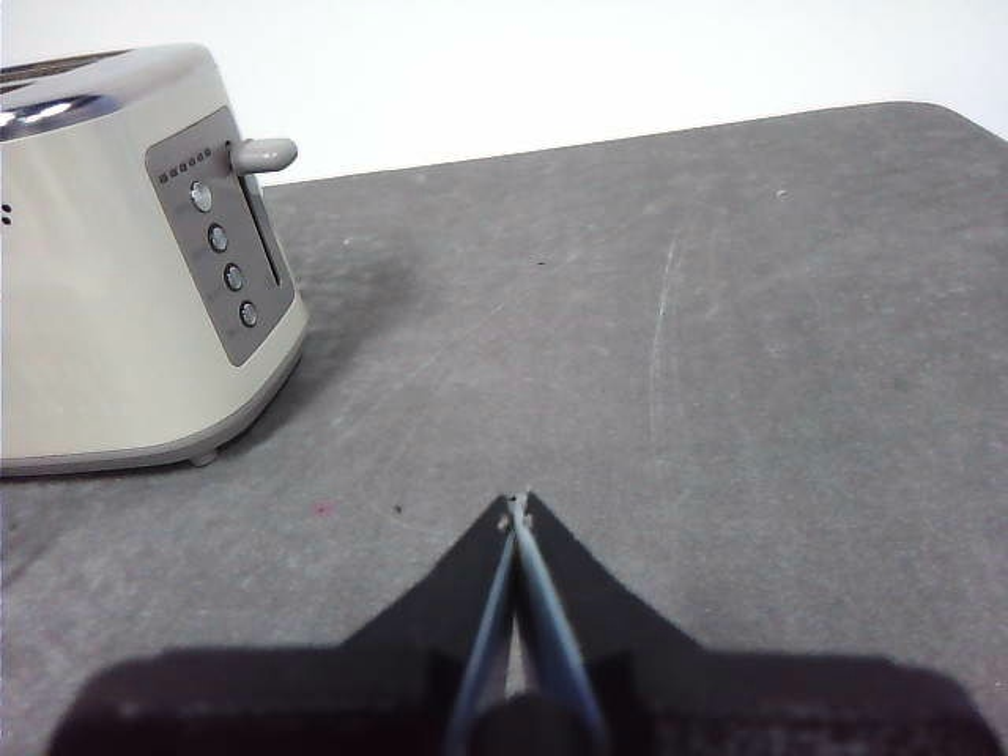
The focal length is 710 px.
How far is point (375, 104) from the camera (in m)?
0.723
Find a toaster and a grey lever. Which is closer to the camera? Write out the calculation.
Toaster: pixel (155, 315), depth ≈ 31.7 cm
Grey lever: pixel (257, 156), depth ≈ 35.2 cm
Compare the depths: 31.7 < 35.2
Closer to the camera: toaster
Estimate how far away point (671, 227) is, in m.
0.530
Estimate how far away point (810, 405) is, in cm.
33.4
